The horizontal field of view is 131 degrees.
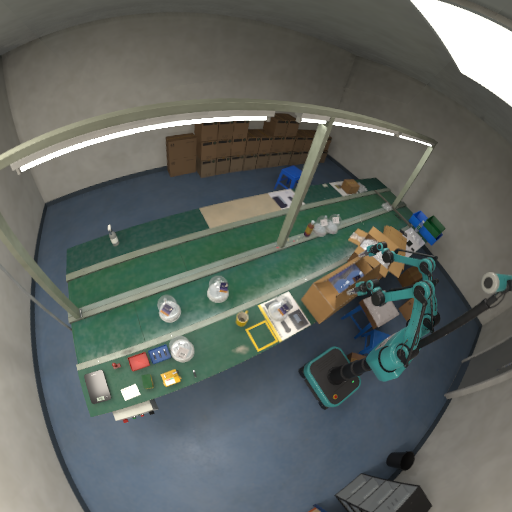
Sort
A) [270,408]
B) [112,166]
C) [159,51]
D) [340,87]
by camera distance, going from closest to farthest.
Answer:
[270,408], [159,51], [112,166], [340,87]

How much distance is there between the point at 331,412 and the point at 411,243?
2.389 meters

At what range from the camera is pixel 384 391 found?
2.044 meters

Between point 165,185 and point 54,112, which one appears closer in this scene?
point 54,112

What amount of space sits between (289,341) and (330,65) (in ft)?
17.368

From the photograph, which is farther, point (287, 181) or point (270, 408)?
point (287, 181)

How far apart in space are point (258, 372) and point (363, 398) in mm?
1271

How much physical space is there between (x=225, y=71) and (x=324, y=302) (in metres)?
3.785

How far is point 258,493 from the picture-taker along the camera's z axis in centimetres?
124.9

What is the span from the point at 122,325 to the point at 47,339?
153.7 centimetres

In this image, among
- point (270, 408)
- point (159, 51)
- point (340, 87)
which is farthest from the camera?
point (340, 87)

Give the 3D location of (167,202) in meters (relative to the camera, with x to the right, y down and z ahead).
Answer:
(-1.405, -0.849, 3.310)

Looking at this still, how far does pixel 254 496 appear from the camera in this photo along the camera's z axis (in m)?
1.223

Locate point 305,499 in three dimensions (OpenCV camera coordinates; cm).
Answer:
(48.5, 238.5, 122.0)

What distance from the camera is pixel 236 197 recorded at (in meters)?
3.648

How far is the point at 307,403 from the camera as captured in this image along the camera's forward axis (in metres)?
1.911

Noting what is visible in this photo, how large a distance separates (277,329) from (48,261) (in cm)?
322.6

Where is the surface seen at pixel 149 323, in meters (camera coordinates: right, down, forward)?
(-0.772, 0.489, 1.454)

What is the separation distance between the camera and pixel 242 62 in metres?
2.811

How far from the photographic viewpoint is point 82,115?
2.188 m

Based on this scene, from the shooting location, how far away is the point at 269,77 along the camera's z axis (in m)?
3.250

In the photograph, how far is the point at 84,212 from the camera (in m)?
2.892

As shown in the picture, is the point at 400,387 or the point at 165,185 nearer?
the point at 400,387
